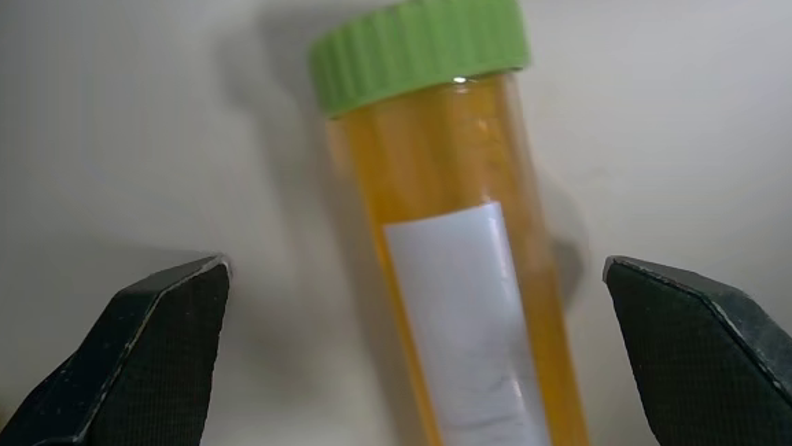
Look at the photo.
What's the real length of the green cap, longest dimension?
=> 3.3 centimeters
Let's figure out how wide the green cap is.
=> 1.2 centimeters
